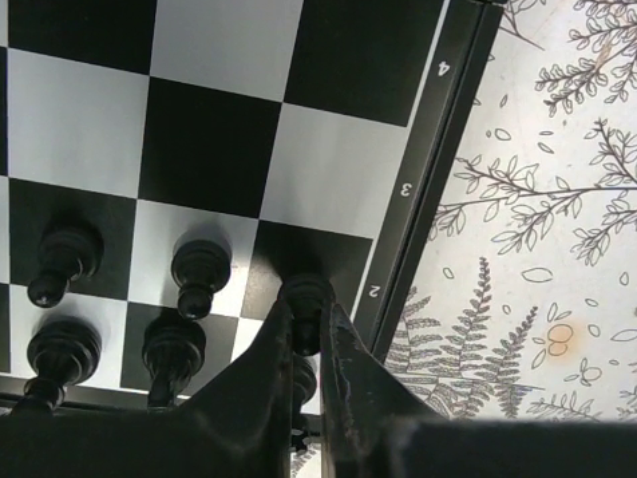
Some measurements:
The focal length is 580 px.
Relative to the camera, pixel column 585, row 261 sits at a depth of 18.7 centimeters.
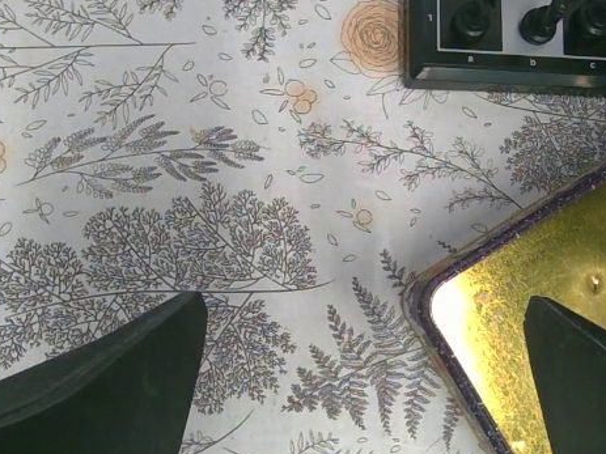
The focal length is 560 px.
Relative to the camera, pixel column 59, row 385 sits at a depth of 9.0 centimeters.
